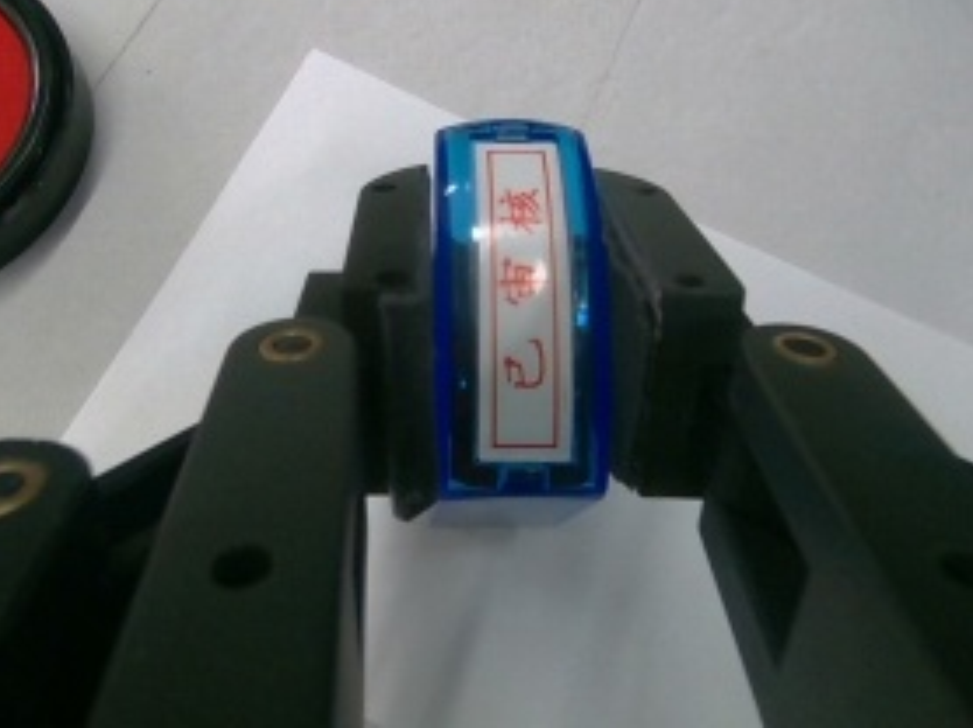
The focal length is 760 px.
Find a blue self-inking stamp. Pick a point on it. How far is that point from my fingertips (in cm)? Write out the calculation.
Where the fingertips would meet: at (488, 275), depth ≈ 10.8 cm
Blue self-inking stamp: at (519, 229), depth ≈ 8.2 cm
Ahead = object depth - fingertip depth = 8.2 - 10.8 = -2.6 cm
Right of the fingertips ≈ 0.2 cm
Down from the fingertips ≈ -0.4 cm
Straight-line distance = sqrt(ahead^2 + right^2 + down^2) = sqrt((-2.6)^2 + 0.2^2 + (-0.4)^2) = 2.6 cm
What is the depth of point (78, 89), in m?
0.140
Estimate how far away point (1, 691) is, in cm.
4.9
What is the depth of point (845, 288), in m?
0.148
